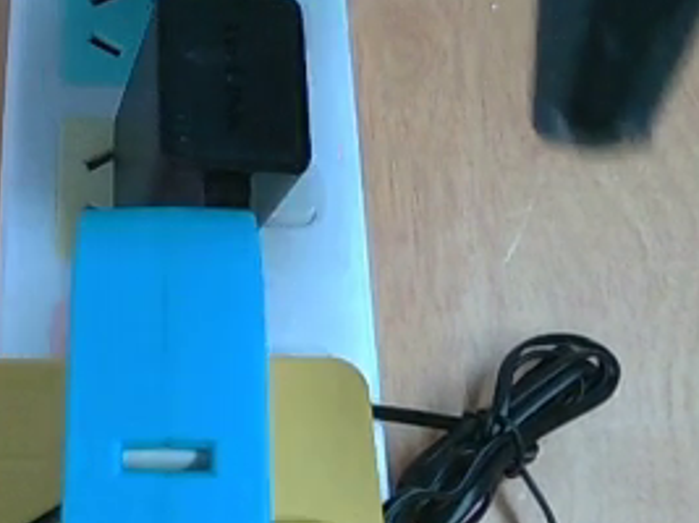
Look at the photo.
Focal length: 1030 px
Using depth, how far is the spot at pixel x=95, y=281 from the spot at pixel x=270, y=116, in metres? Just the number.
0.090
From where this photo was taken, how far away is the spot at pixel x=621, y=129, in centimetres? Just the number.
8.3
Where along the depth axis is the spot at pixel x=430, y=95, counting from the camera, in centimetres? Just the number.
27.5
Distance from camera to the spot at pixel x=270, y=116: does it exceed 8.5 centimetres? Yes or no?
Yes.
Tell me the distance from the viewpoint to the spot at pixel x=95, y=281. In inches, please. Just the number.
3.3
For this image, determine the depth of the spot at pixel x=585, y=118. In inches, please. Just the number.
3.3
